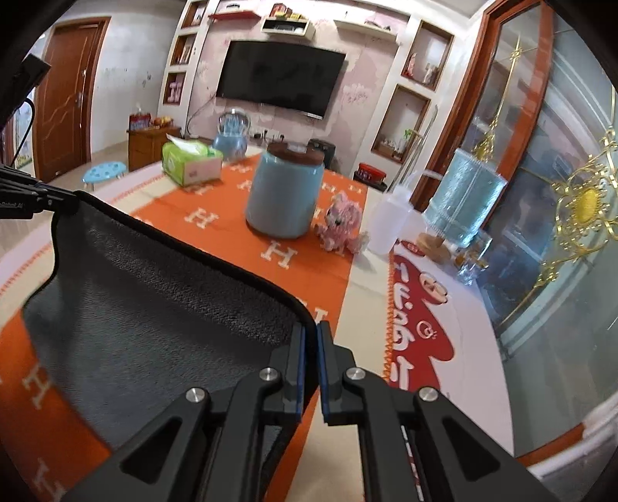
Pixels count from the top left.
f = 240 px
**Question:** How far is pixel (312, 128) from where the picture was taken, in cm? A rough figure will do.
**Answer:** The camera is 183 cm from pixel (312, 128).

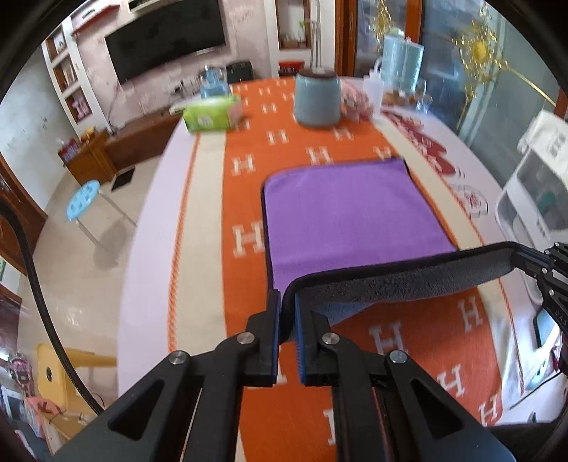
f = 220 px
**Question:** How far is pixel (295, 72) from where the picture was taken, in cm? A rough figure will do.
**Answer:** The camera is 138 cm from pixel (295, 72).

